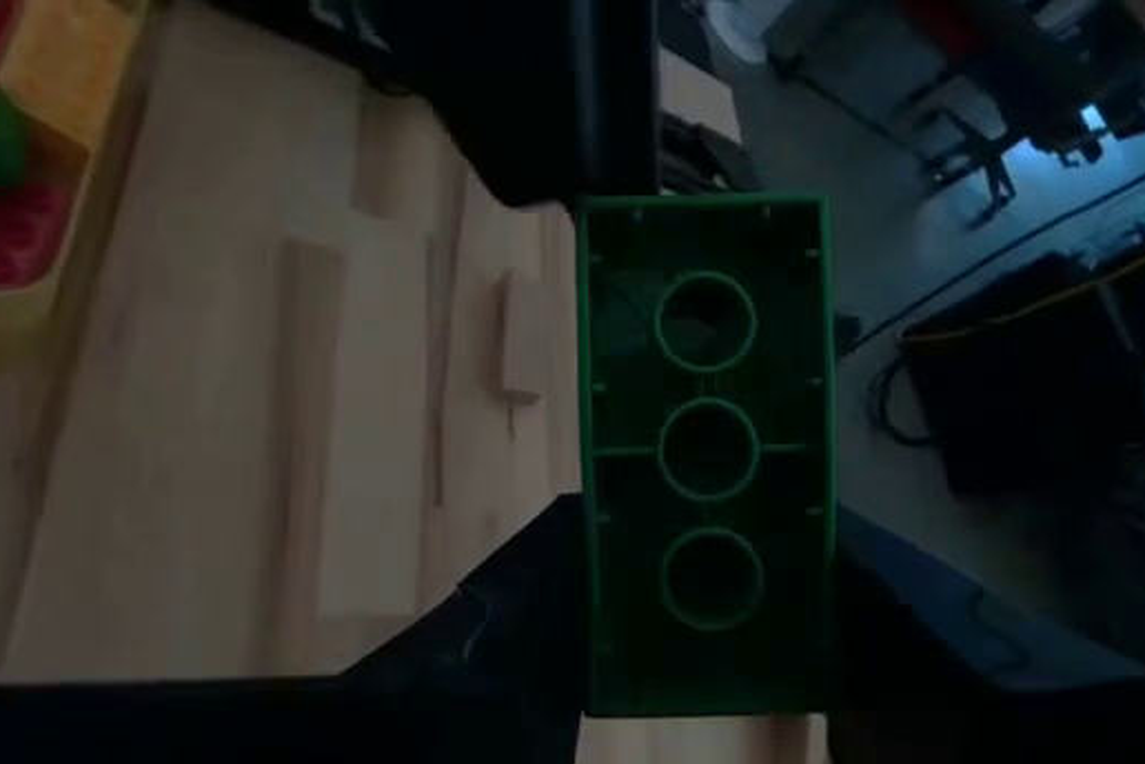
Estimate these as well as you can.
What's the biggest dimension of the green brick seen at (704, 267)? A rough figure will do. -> 0.07 metres.
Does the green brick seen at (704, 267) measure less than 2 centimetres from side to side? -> No.
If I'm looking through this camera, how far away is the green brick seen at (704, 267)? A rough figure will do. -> 0.10 metres.
